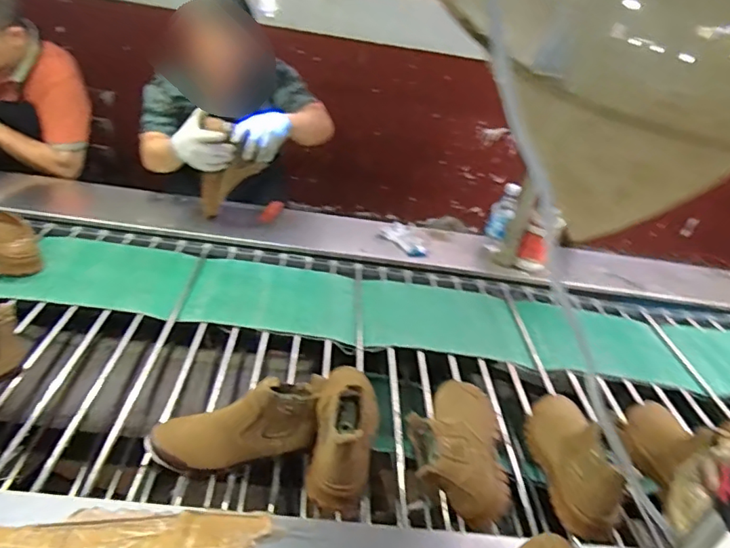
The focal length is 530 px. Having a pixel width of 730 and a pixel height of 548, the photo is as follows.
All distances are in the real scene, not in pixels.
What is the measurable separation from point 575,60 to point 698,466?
61.2 cm

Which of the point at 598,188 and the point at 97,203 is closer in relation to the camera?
the point at 598,188

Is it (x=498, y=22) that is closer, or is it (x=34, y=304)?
(x=498, y=22)

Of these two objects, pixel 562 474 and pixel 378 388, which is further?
pixel 378 388

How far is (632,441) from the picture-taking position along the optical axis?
105.0 centimetres

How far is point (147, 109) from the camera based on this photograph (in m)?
1.485

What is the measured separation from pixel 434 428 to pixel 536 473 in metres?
0.730

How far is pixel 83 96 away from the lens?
151.4 cm

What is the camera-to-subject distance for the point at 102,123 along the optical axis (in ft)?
5.620

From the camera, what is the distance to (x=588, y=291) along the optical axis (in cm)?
163.3

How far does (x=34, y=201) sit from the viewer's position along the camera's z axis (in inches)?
57.29

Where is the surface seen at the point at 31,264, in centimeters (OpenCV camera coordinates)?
(-73.8, -2.1, 115.1)

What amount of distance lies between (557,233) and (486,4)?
1.249 metres

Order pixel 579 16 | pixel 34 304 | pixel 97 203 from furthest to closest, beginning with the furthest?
pixel 97 203 > pixel 34 304 > pixel 579 16

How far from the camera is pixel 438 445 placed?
88.3cm

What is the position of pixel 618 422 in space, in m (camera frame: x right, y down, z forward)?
(0.509, 0.300, 1.097)

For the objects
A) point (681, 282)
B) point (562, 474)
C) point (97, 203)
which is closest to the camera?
point (562, 474)

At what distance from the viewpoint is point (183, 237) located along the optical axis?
137.7cm

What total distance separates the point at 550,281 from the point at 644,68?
50.16 inches

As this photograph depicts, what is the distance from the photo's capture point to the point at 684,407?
1.214 m

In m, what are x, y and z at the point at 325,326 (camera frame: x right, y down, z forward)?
(-0.090, 0.119, 1.204)

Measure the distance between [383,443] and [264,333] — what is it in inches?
17.07

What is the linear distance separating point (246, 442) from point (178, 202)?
0.854 metres
